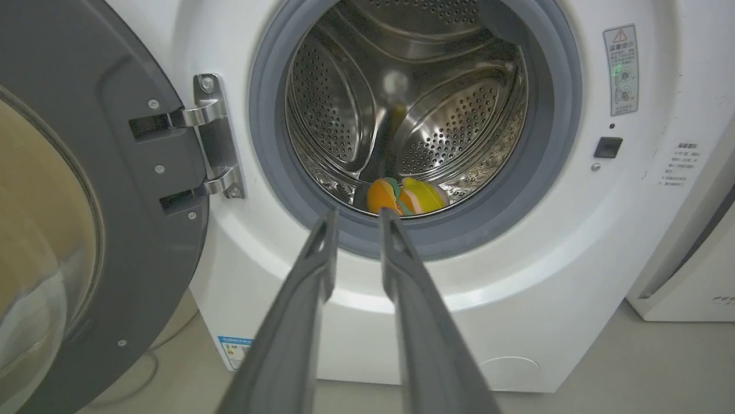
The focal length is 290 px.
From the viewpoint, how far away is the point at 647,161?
0.913 feet

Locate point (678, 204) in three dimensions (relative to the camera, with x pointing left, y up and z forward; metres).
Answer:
(-0.338, 0.003, 0.296)

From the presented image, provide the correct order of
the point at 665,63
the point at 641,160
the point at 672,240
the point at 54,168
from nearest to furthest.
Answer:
the point at 54,168
the point at 665,63
the point at 641,160
the point at 672,240

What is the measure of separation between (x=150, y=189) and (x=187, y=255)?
83 mm

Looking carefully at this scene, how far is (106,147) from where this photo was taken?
0.222 meters

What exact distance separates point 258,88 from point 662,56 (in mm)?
375

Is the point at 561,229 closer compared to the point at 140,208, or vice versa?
the point at 140,208

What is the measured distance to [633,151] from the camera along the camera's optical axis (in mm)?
286

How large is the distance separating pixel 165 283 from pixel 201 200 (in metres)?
0.097

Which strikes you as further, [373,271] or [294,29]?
[373,271]

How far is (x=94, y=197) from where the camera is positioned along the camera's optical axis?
229mm

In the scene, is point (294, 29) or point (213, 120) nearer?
point (294, 29)

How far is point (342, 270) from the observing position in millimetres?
407

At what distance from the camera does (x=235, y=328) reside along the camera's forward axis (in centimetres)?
46.6

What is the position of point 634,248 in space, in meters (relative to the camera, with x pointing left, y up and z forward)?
(-0.316, -0.049, 0.328)

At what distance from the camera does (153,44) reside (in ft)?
0.808

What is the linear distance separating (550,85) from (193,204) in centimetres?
37.3

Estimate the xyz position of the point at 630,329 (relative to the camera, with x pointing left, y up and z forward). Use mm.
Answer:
(-617, -289, 649)

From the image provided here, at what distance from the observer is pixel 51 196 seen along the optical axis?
19.9 cm

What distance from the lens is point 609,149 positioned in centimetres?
28.9

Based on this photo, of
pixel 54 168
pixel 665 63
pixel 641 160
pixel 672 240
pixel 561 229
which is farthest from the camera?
pixel 672 240

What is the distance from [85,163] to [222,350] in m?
0.418

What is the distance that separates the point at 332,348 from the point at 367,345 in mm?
61
